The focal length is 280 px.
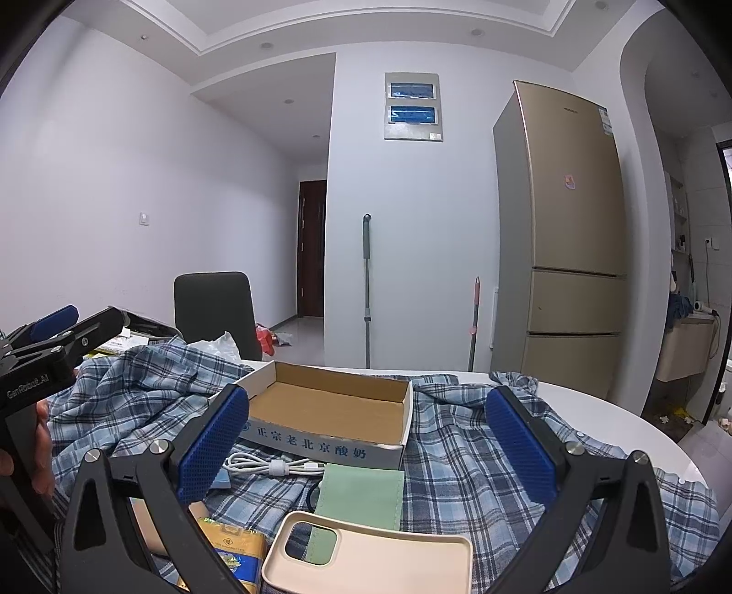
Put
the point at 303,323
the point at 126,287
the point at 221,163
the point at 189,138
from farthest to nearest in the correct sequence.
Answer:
the point at 303,323, the point at 221,163, the point at 189,138, the point at 126,287

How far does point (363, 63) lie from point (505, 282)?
5.188ft

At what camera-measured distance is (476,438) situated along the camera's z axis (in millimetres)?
319

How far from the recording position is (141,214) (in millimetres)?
1382

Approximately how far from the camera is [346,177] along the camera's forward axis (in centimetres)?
143.5

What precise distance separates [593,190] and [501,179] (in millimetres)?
525

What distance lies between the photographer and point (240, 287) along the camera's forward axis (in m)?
1.120

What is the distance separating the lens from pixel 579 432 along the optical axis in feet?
0.951

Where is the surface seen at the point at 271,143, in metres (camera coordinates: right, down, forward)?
(-1.193, -2.082, 3.052)

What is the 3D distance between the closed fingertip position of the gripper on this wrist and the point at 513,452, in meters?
0.073

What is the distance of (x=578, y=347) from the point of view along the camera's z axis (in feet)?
2.951

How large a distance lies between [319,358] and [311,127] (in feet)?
8.297

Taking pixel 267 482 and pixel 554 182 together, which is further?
pixel 554 182

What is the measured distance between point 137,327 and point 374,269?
1163 millimetres

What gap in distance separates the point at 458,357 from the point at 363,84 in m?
1.720

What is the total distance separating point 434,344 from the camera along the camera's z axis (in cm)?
148.2

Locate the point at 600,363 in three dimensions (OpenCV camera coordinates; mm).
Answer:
(1030, 253, 887)

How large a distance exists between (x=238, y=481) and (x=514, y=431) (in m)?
0.273

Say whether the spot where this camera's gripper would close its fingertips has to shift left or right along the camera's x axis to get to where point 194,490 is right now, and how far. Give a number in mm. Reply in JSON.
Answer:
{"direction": "left", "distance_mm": 52}

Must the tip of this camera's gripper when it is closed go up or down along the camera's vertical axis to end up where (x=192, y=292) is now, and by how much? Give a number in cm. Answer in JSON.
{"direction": "up", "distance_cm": 9.1}

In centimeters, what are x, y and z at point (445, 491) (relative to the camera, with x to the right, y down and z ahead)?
(8.2, 18.9, 23.1)

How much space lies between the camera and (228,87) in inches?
61.77

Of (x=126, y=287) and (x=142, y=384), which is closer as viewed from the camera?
(x=142, y=384)

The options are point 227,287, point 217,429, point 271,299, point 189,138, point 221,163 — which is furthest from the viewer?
point 271,299

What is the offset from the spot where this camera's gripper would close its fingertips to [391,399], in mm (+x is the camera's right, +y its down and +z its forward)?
(42, 114, 302)

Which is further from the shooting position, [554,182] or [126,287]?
[126,287]

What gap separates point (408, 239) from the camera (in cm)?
143.3
